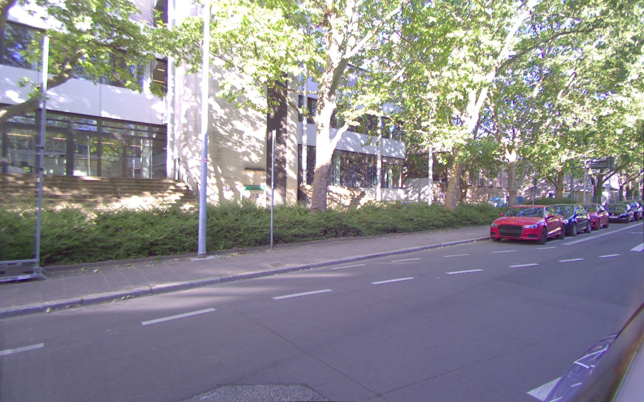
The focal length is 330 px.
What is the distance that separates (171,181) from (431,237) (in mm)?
12096

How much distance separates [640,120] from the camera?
97.4ft

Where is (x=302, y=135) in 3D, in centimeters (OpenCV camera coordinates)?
(-96, -383, 2146)

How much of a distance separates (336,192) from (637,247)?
14335 mm

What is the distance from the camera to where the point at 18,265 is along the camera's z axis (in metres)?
5.59

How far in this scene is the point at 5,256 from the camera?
19.6 feet

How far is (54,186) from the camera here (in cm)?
1247

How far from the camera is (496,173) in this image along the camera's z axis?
150 feet

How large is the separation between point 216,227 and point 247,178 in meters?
8.95

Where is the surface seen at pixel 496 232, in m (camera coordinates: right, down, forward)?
(6.94, 1.33, 12.89)

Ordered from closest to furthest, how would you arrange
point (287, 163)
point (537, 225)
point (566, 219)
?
point (537, 225) → point (566, 219) → point (287, 163)

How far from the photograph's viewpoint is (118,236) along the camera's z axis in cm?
753

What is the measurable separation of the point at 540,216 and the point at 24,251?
15038mm

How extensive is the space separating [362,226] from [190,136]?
992 cm

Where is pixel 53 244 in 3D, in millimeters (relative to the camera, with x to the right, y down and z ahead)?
(-5087, 884, 6411)

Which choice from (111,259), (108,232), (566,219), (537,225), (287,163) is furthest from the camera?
(287,163)

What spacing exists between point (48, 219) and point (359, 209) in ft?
33.8

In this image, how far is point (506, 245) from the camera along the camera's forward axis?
11467 millimetres

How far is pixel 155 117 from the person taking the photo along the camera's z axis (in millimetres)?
19351

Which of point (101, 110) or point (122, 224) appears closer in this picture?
point (122, 224)

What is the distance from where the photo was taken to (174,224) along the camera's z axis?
27.3 ft

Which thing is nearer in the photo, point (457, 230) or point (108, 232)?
point (108, 232)

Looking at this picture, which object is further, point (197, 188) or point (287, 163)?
point (287, 163)
